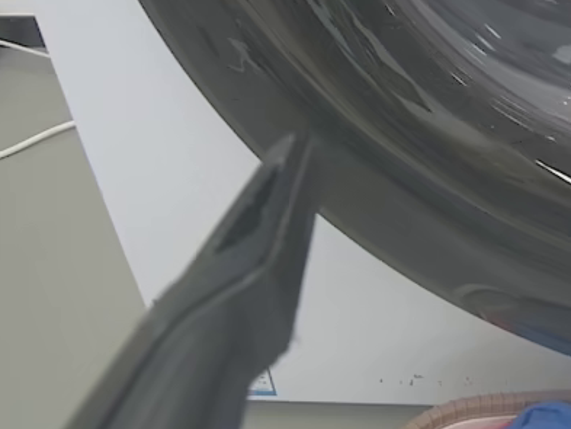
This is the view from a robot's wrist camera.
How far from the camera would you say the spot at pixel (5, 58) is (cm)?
115.6 centimetres.

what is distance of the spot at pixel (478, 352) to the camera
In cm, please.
49.7 centimetres.

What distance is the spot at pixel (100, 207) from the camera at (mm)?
863 millimetres.

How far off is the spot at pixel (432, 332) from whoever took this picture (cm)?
49.0 centimetres.

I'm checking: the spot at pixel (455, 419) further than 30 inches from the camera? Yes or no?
No.

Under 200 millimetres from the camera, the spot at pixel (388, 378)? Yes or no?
No.

